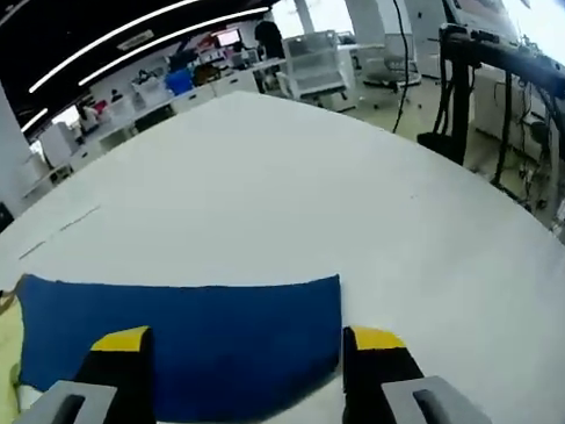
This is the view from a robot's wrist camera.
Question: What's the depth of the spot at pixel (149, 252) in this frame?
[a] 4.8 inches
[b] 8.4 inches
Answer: [b]

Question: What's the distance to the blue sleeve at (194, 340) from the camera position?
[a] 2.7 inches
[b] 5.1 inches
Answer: [b]

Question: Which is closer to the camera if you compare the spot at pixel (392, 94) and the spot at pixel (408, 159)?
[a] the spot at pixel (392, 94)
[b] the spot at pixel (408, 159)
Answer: [b]

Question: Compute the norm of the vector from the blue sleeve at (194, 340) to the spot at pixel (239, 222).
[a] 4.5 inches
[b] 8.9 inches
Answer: [a]

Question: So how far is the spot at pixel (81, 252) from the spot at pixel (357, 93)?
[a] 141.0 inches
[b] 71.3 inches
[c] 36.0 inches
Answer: [a]

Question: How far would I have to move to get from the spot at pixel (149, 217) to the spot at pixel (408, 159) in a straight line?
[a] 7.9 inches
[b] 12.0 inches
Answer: [b]

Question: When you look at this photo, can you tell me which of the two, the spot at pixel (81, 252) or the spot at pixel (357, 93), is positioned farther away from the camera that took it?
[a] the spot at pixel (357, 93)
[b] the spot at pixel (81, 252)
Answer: [a]

